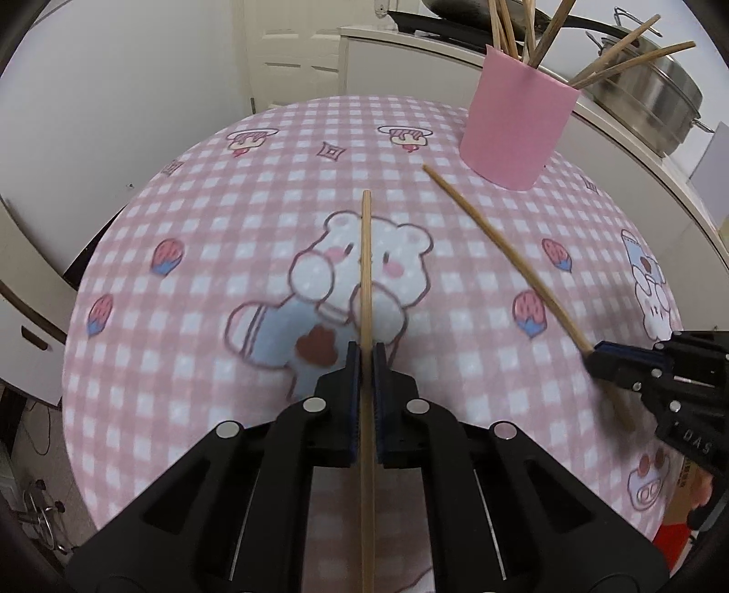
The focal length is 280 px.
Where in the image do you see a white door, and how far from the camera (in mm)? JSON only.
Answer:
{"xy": [296, 55], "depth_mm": 934}

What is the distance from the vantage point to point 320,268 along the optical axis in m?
0.154

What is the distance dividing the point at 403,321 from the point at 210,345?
0.099m

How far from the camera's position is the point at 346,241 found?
165mm

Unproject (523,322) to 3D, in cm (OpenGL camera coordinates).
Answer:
(9.1, -2.3, -14.4)

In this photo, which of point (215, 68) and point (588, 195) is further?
point (215, 68)

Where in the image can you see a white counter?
(647, 151)

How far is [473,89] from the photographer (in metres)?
0.371

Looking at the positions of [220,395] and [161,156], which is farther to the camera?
[161,156]

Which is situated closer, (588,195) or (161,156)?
(588,195)

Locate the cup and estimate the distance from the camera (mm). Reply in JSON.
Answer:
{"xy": [515, 123], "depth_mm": 166}

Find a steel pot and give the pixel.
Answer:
(656, 96)

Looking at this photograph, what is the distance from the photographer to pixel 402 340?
0.442 ft

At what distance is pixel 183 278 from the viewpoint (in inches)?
5.60

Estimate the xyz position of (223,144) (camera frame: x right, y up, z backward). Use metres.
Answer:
(-0.137, 0.131, -0.223)

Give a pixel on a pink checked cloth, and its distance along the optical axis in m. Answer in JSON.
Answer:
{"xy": [228, 237], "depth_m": 0.161}

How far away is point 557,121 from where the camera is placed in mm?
151

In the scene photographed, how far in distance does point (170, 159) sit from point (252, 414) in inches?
62.13

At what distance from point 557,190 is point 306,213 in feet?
0.790

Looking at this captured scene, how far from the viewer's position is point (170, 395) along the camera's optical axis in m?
0.106

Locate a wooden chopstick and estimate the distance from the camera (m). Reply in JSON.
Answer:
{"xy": [366, 274], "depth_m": 0.153}

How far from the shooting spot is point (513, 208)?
199 mm

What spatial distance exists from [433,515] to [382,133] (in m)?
0.275
